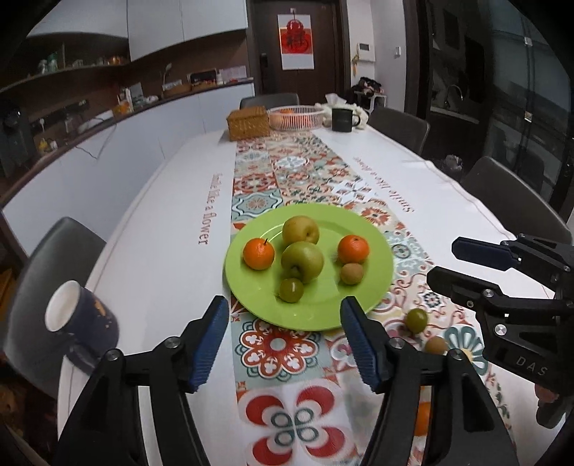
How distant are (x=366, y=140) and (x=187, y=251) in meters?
0.710

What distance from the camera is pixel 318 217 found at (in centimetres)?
34.5

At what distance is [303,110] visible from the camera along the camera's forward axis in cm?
92.1

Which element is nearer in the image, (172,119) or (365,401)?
(365,401)

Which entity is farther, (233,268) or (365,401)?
(233,268)

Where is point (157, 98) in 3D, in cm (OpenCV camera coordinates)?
(-115.5, -132.6, 143.7)

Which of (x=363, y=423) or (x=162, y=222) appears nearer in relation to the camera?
(x=363, y=423)

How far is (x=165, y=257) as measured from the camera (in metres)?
0.325

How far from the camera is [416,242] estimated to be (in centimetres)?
30.9

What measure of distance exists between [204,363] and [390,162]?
0.646m

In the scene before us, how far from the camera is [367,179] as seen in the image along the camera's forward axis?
46.8 centimetres

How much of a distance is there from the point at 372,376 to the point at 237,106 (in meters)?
1.946

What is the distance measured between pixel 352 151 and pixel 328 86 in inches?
75.45

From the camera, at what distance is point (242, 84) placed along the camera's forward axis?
1.433 m

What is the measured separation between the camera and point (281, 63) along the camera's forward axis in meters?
1.670

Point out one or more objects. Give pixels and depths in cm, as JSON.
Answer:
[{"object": "green plate", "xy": [376, 272], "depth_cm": 25.4}]

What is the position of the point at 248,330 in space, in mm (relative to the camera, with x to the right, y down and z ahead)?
(-40, 96, 229)

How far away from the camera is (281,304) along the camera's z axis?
236mm
